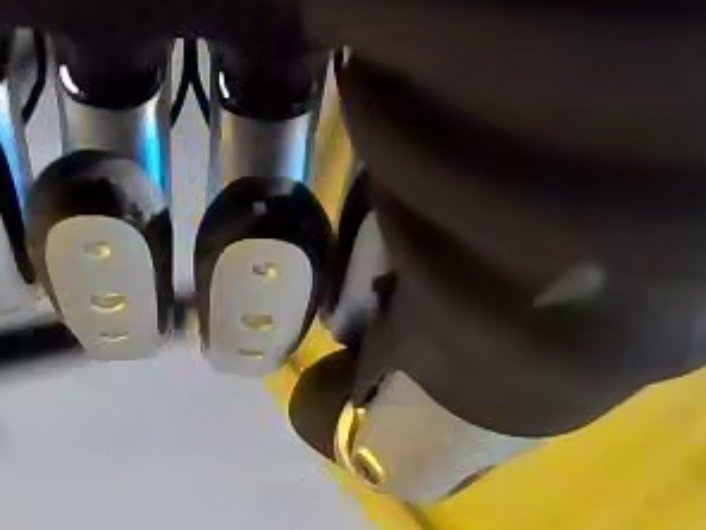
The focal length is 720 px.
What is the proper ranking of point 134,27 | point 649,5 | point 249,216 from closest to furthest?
point 649,5, point 134,27, point 249,216

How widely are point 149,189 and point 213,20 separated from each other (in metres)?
0.037

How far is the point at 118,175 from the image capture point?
0.345 feet

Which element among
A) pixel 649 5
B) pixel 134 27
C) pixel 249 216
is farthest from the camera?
pixel 249 216

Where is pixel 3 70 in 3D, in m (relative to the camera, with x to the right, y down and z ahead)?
(-0.049, -0.027, 0.101)

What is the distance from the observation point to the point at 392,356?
90mm

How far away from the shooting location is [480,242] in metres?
0.067

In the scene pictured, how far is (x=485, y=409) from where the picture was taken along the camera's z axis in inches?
3.25

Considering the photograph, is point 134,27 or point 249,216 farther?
point 249,216

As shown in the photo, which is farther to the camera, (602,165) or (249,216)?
(249,216)

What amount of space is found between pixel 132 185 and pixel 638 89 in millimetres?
73

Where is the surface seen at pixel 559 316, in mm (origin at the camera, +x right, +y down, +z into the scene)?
(19, 5, 69)

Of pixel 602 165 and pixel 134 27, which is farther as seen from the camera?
pixel 134 27

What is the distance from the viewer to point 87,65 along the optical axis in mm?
111

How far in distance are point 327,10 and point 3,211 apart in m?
0.069

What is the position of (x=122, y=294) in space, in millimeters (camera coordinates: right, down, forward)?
(-38, 5, 113)

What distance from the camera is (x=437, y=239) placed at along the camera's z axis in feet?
0.235

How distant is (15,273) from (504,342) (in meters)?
0.086

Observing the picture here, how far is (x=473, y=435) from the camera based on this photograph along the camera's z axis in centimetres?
8.9

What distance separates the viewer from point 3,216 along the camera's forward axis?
11.0 centimetres

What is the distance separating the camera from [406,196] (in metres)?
0.071

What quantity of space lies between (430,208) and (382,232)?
1.2 centimetres
